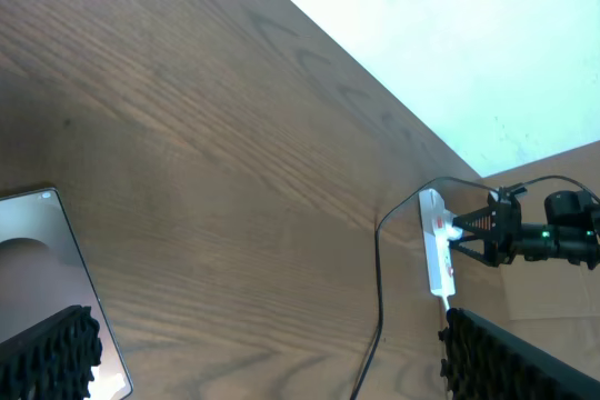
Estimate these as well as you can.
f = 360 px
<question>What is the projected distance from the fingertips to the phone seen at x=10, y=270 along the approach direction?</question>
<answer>Still 12.2 centimetres.</answer>
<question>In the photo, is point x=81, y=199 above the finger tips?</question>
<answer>Yes.</answer>
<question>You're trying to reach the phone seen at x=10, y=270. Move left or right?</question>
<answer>Pretty sure it's left.</answer>
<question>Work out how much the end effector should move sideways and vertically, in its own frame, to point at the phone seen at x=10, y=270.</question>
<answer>The gripper should go 17.8 centimetres to the left and 7.4 centimetres down.</answer>
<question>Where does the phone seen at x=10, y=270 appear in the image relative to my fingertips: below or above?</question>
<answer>The phone seen at x=10, y=270 appears above the fingertips in the image.</answer>
